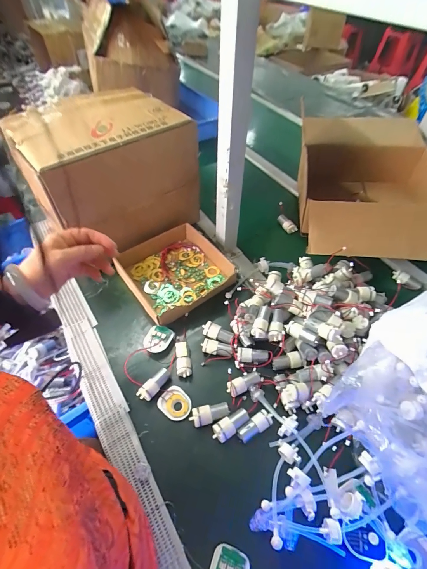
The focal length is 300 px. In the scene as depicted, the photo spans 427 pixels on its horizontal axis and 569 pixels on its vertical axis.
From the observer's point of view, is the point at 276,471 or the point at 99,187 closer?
the point at 276,471

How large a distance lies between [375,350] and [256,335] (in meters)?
0.20

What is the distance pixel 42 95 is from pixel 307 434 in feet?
4.79

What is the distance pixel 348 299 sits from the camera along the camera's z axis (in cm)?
57.9

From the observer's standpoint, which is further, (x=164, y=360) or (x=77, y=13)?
(x=77, y=13)

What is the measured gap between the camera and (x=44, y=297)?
1.295ft

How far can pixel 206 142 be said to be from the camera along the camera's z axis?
3.438 feet

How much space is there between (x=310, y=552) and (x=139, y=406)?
1.135 feet

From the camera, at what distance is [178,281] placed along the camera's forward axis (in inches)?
27.68

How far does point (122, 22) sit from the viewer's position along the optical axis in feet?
3.23

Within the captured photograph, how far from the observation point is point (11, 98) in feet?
4.64

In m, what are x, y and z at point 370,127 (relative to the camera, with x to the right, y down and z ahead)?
(0.487, -0.489, 0.921)

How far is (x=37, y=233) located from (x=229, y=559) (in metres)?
0.78

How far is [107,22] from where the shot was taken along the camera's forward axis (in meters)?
0.99

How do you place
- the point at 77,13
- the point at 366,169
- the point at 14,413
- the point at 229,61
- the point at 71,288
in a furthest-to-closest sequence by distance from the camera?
the point at 77,13, the point at 366,169, the point at 71,288, the point at 229,61, the point at 14,413

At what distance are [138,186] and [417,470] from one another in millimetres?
729

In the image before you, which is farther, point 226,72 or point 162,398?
point 162,398

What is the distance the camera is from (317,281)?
0.63 metres

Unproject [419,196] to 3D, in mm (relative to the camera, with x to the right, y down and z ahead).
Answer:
(648, -277, 930)

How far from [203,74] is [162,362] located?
1.73 meters

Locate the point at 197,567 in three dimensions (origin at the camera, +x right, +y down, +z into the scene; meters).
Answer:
(-0.023, 0.391, 0.409)

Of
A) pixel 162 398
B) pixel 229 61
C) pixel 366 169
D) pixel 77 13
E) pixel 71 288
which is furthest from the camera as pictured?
pixel 77 13

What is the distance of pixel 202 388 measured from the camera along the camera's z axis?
577 millimetres
